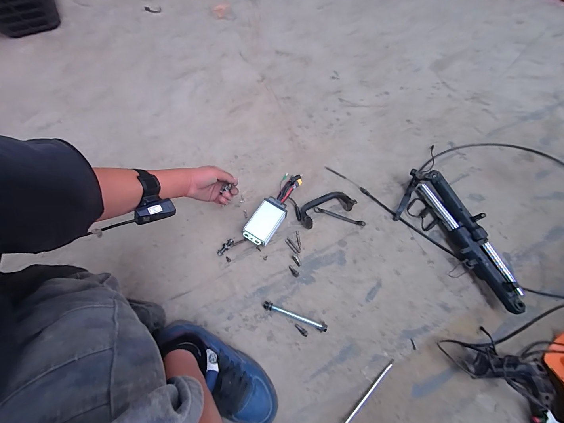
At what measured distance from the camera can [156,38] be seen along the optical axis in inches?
37.73

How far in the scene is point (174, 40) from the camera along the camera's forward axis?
3.107 ft

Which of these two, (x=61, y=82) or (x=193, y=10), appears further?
(x=193, y=10)

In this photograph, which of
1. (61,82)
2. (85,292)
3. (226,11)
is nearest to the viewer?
(85,292)

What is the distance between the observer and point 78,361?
235mm

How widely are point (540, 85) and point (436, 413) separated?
117.0cm

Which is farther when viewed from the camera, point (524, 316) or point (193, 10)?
point (193, 10)

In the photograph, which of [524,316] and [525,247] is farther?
[525,247]

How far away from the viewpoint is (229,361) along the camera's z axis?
1.510ft

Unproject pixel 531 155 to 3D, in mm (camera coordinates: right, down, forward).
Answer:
(773, -173, 809)

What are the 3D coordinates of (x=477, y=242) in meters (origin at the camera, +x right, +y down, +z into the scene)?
(0.484, 0.077, 0.640)

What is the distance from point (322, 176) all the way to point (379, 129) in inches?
10.53

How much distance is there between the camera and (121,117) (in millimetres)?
803

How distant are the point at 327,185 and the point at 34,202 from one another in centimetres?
61.2

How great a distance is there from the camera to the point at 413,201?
0.720m

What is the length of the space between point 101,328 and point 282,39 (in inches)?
43.37

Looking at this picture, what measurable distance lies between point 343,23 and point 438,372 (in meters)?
1.224

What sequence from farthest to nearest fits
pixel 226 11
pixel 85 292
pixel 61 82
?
pixel 226 11
pixel 61 82
pixel 85 292

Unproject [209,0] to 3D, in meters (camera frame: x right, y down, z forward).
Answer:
(-0.308, -0.890, 1.077)

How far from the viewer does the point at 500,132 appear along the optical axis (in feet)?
2.806

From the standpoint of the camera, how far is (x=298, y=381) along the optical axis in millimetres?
530

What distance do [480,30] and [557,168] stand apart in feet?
2.346

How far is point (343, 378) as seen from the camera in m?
0.538
